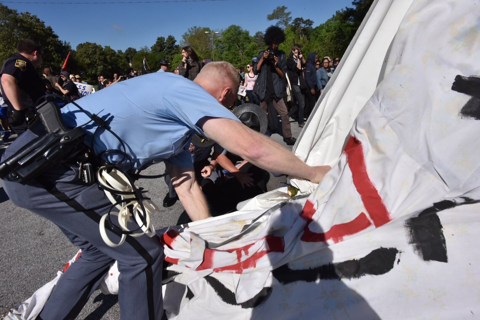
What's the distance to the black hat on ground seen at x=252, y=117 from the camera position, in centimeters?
316.4 cm
